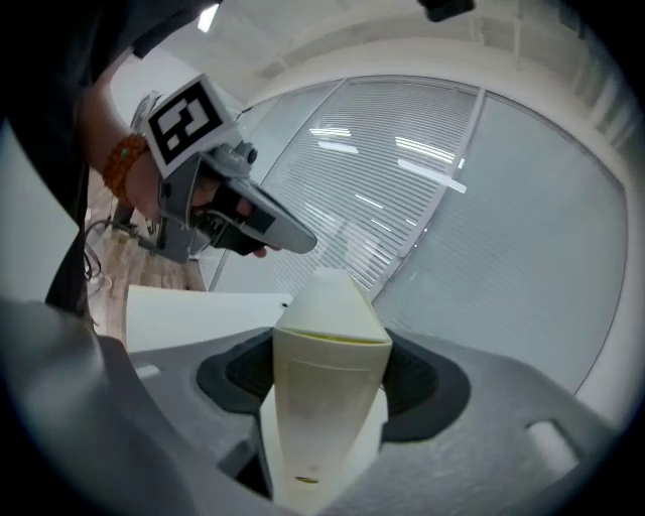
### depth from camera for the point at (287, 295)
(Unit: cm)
69.9 centimeters

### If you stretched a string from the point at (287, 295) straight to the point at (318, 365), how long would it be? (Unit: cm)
67.1 centimeters

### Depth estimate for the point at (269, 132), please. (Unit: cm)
129.3 centimeters

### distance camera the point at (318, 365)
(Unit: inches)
2.6 inches

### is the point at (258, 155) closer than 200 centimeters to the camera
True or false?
True

